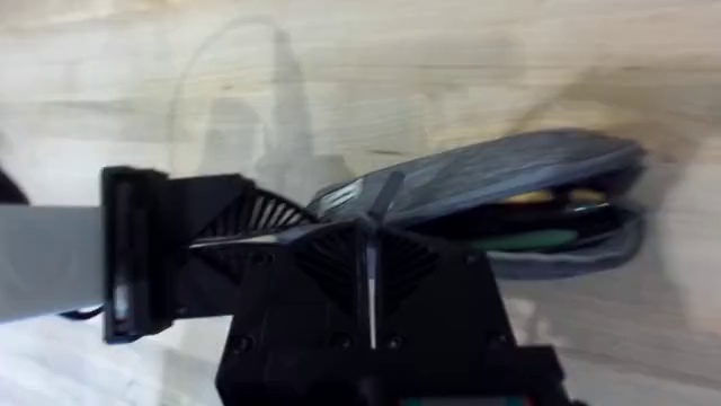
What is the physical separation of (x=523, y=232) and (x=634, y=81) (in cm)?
12.1

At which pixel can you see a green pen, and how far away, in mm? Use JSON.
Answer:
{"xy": [530, 239], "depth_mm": 237}

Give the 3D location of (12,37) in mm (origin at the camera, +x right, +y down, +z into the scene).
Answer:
(-465, -211, 543)

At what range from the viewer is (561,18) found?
0.270 metres

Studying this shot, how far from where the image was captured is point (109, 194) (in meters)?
0.232

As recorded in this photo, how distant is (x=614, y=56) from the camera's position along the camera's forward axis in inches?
10.21

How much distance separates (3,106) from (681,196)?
770mm

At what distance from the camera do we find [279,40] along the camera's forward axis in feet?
1.198

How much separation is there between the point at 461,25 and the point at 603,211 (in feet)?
0.527

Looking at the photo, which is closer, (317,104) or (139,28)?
(317,104)

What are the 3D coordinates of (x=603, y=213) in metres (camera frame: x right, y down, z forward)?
(0.137, 0.009, 0.236)

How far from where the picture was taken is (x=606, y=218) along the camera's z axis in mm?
236

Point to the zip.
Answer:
(539, 196)

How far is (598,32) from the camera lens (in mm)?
262

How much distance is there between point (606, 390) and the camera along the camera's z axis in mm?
279

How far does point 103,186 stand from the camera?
0.233 metres

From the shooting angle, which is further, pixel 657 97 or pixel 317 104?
pixel 317 104

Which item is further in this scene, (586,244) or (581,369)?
(581,369)

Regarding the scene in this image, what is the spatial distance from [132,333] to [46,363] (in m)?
0.510
